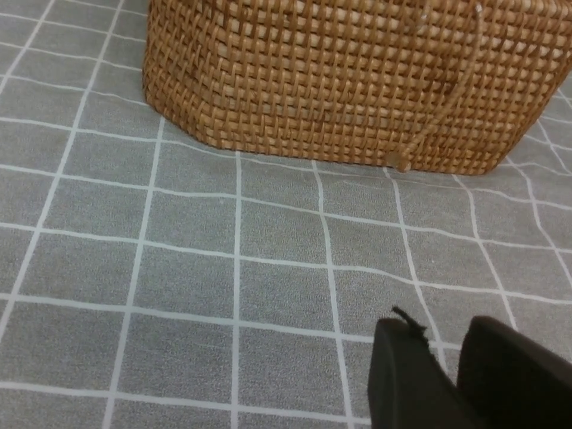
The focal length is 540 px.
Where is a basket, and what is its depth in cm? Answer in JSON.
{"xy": [404, 84], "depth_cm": 30.6}
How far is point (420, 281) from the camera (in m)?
0.287
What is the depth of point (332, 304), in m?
0.265
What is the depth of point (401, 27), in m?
0.282
